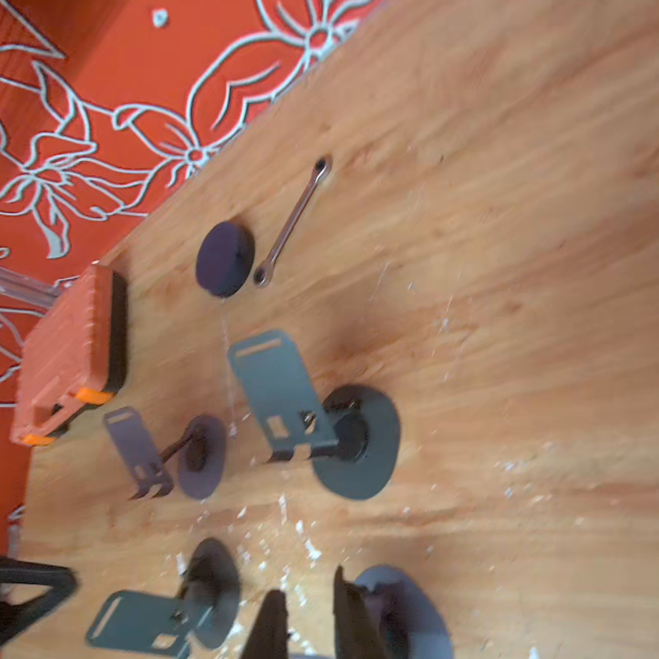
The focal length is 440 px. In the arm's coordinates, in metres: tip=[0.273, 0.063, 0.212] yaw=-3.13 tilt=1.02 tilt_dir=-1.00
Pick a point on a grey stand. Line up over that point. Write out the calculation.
Grey stand: at (274, 377)
Spot straight below the gripper: (554, 564)
Gap right in the picture ≈ -0.125 m
Gap up in the picture ≈ 0.102 m
Picture right, in the arm's axes = (cos(yaw), sin(yaw)) = (cos(-3.13), sin(-3.13)) = (-1.000, -0.012)
Picture up, in the arm's axes = (-sin(yaw), cos(yaw)) = (0.012, -1.000)
Move = gap right × picture right + gap up × picture up = -0.125 × (-1.000, -0.012) + 0.102 × (0.012, -1.000) = (0.126, -0.100) m
New position = tip + move = (0.273, 0.063) + (0.126, -0.100) = (0.399, -0.037) m
Length of the move = √(0.126² + (-0.100)²) = 0.161 m
Lined up to begin with (within 0.02 m)? 0.161 ≥ 0.02, so no
